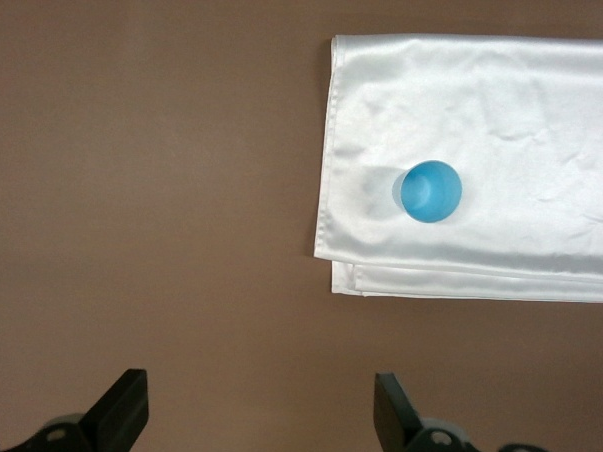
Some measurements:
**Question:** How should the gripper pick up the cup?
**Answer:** Grip it gently by its sides and lift it straight up so the fabric beneath isn't dragged along.

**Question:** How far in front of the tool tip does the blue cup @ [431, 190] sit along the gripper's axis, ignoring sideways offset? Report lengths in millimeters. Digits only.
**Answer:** 312

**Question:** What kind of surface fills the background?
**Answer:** A plain brown surface

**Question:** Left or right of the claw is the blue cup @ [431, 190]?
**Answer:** right

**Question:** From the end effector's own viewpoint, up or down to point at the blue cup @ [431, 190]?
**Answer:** up

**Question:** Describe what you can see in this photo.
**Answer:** A blue cup stands on a folded, shiny white cloth towards the upper right. The cloth lies on a plain brown surface, which is empty on the left. Two black gripper fingers show at the bottom edge.

